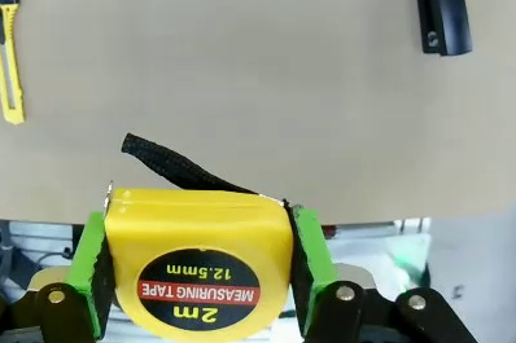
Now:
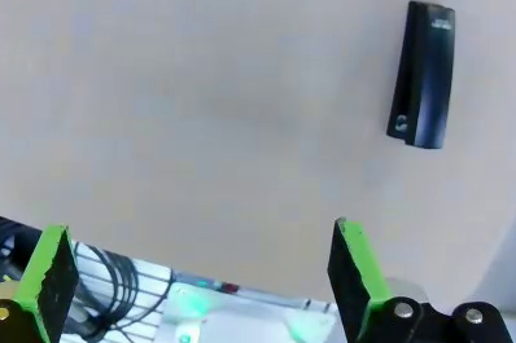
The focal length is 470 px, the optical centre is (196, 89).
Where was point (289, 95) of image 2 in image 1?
[329, 43]
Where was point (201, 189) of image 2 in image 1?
[277, 148]
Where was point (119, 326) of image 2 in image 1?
hidden
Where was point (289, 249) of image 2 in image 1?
[369, 179]
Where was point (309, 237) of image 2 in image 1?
[382, 163]
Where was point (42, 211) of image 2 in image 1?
hidden
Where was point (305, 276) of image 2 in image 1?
[389, 199]
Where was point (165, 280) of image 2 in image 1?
hidden
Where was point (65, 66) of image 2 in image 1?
[129, 77]
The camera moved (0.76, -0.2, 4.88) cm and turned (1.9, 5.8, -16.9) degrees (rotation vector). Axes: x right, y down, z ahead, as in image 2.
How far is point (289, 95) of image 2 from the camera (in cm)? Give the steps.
Same point in image 1: (329, 43)
Lens distortion: small
With the camera's turn undone = (329, 43) rotated by (-1.9, -5.8, 16.9) degrees = (284, 92)
Disparity in x = 284 - 289 = -5 px, too small to triangulate
Depth ≈ 38.9 cm
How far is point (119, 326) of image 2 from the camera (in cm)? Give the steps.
Same point in image 1: hidden, so can't triangulate
Depth ≈ 63.7 cm
